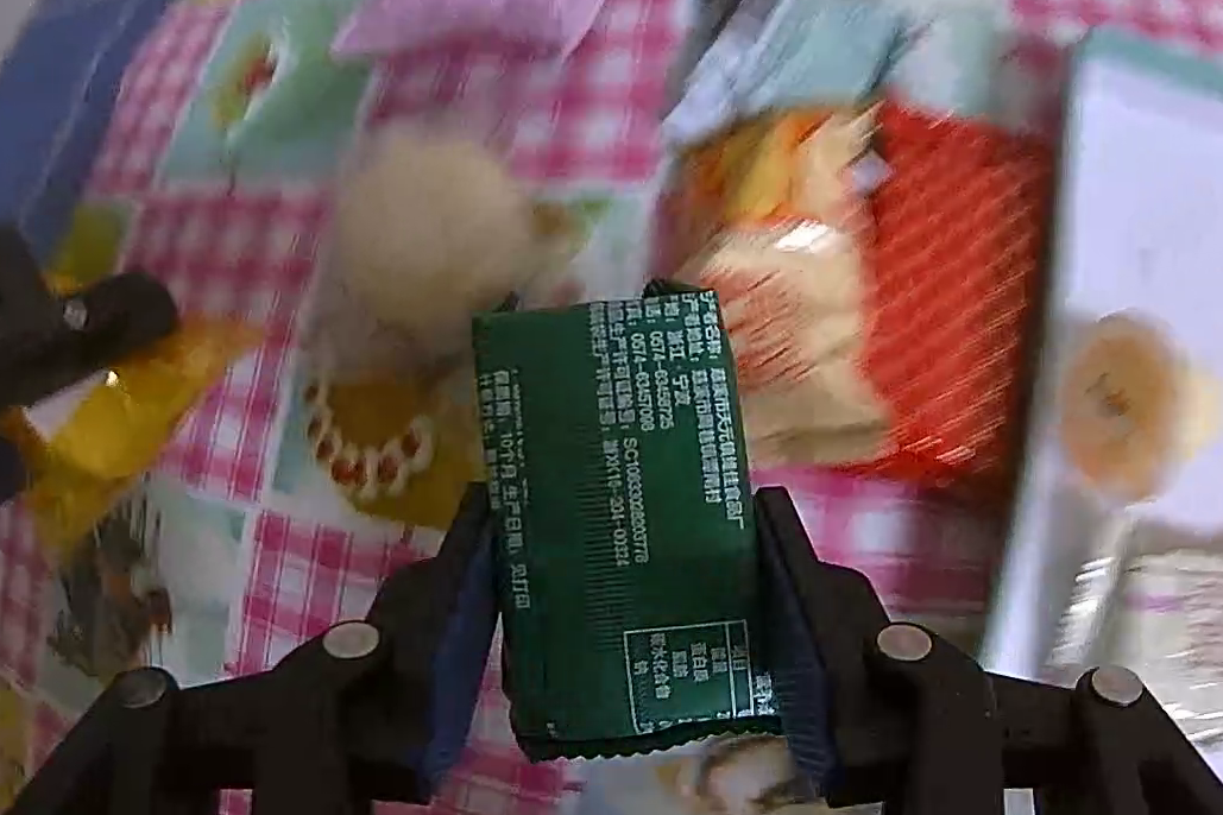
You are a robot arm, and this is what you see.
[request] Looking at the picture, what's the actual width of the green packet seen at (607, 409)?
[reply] 37 millimeters
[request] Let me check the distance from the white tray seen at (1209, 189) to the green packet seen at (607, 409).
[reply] 211 millimeters
